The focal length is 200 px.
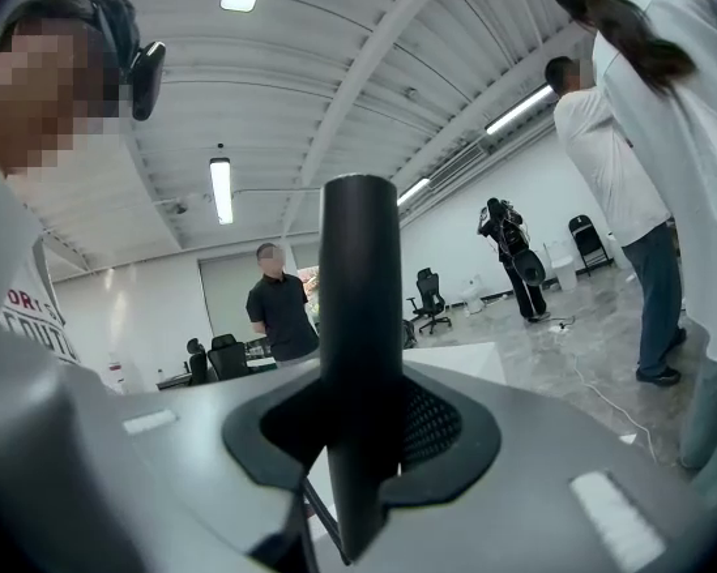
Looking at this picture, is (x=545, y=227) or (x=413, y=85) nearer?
(x=413, y=85)

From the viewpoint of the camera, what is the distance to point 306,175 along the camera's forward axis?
7.153 ft

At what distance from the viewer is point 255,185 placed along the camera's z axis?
2201 mm

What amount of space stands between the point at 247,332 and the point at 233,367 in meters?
1.03

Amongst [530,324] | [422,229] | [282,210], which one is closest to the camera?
[530,324]

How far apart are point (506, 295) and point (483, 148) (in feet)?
9.08

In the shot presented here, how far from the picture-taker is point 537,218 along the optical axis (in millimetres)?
2460

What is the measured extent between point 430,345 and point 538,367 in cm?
171.9

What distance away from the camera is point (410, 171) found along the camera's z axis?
284.4 cm

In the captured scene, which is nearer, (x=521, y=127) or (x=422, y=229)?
(x=521, y=127)

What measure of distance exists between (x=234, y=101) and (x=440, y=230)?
13.679ft

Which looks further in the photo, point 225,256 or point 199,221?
point 225,256

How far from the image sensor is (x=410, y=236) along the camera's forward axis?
4.75 m

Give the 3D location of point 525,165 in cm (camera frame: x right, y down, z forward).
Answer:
(283.7, -198.6, 229.0)

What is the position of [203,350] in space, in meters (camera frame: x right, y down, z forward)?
(-1.788, 0.777, 1.929)

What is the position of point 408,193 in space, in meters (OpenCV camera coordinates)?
(0.881, -1.641, 3.179)

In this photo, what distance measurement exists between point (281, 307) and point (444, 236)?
12.503 ft

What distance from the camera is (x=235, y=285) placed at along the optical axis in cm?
325.3

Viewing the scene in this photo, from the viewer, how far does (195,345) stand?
185.8 cm

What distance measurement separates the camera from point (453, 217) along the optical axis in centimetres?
370.7

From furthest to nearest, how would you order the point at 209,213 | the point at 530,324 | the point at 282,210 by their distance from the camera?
the point at 282,210 > the point at 209,213 > the point at 530,324

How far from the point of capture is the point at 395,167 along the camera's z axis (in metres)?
2.81

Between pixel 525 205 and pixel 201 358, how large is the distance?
16.904 feet
